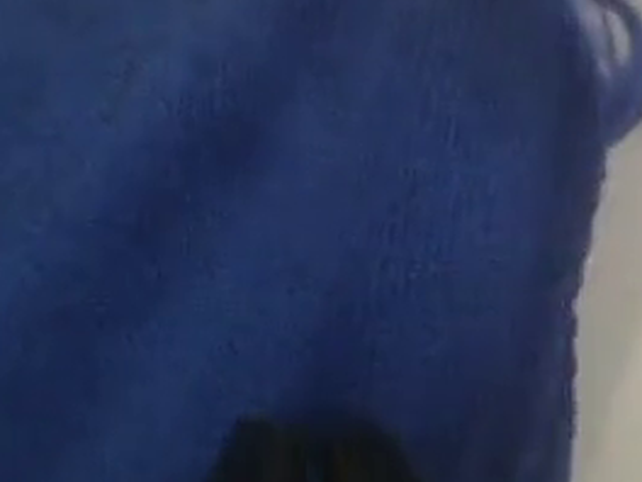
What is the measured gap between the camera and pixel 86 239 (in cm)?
14.5

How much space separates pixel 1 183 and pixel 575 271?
7.0 cm

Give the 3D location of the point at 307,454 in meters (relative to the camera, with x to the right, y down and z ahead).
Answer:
(-0.001, 0.020, 0.116)

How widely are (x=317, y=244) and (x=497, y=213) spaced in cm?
2.1

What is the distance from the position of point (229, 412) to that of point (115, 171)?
0.104ft

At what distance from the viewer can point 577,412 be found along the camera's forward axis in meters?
0.136

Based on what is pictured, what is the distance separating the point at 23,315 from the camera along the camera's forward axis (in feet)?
0.480

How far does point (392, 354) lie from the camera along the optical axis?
13.6 cm

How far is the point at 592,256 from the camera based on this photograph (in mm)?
136

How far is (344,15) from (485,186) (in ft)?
0.085

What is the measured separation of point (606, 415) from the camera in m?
0.135

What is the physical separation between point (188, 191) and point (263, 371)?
23 millimetres

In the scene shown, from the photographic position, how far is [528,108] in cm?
13.4

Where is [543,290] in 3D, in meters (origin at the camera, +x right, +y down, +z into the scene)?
(0.025, 0.005, 0.133)

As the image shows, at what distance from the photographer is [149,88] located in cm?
14.2

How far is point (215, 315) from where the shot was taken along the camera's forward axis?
0.142 metres

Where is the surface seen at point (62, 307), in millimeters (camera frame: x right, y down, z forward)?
(-31, 8, 146)

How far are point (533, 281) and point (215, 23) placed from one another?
48 mm
